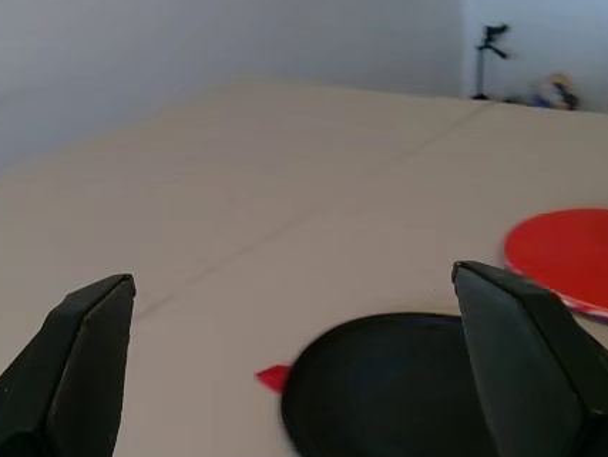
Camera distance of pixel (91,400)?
9.1 cm
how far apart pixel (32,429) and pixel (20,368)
1.5 cm
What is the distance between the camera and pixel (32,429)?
7.1 cm
